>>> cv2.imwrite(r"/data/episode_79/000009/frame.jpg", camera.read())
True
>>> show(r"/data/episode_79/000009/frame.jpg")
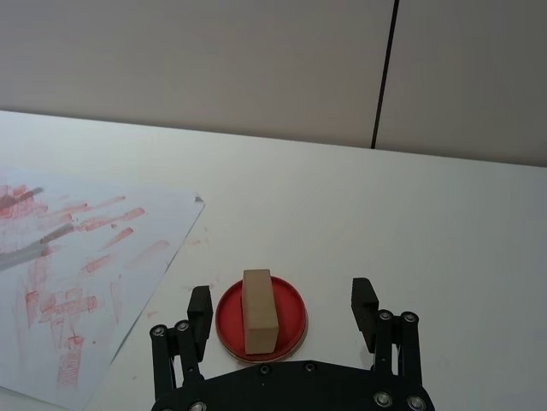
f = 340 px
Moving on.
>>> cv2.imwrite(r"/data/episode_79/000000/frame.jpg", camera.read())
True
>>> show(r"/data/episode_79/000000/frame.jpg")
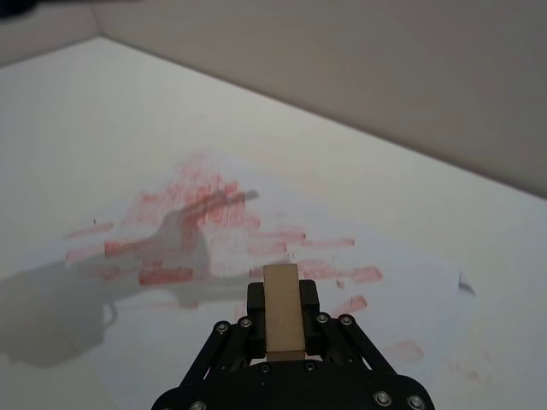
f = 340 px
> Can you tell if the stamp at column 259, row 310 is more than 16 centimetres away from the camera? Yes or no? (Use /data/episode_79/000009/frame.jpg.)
Yes
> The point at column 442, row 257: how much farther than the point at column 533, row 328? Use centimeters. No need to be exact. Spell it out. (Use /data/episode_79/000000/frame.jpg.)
Four centimetres
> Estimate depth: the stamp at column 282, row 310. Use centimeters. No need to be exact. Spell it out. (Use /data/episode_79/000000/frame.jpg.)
Fifteen centimetres
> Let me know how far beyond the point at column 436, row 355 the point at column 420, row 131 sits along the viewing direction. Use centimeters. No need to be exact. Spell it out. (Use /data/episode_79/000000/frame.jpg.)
Thirteen centimetres
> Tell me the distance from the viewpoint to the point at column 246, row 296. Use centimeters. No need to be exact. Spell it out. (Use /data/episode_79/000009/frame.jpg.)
Twenty-two centimetres
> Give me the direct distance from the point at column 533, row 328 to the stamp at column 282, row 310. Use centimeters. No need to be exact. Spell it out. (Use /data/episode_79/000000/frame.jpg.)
Eighteen centimetres
